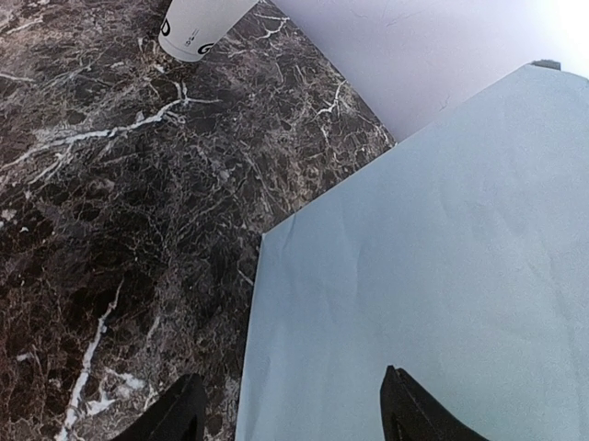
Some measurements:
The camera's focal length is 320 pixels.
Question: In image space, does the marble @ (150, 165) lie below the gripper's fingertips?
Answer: No.

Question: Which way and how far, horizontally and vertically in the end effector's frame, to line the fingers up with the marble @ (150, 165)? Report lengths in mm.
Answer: 115 mm to the left, 32 mm up.

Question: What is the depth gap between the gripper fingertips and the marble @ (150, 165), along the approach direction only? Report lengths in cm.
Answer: 17.4 cm.

